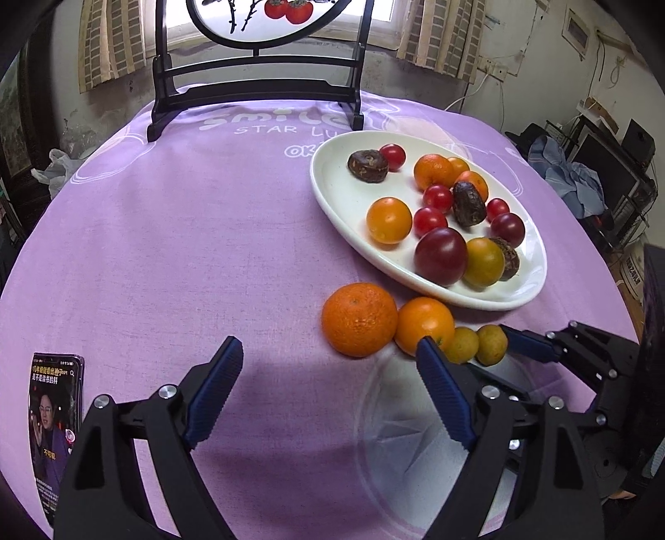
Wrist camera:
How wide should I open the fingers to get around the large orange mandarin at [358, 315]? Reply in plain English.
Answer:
Around 4.2 cm across.
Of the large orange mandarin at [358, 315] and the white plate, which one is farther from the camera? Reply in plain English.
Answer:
That would be the white plate.
